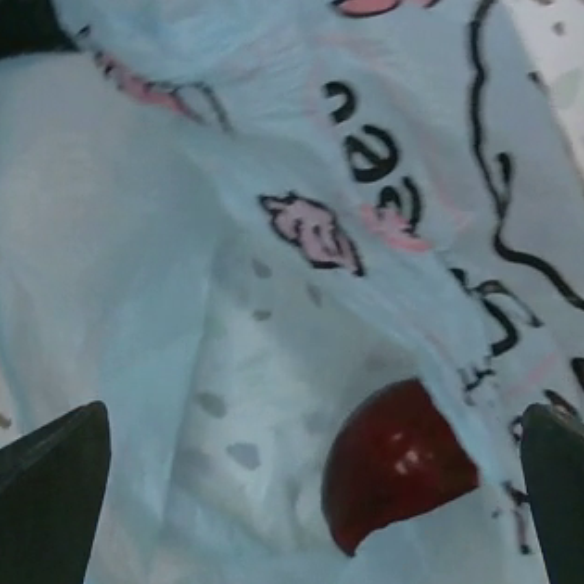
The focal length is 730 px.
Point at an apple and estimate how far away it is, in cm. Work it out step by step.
Position in the image: (399, 462)
Opposite edges: (355, 411), (412, 517)
Size in the image = sqrt((412 - 355)**2 + (517 - 411)**2) = 120 px
Physical size ~ 5.5 cm
Depth = focal length * physical size / size in the image = 730 * 5.5 / 120 = 33.5 cm
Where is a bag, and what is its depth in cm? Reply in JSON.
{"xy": [325, 212], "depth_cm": 25.3}
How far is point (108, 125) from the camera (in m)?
0.312
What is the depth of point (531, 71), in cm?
26.9
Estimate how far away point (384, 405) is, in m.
0.326
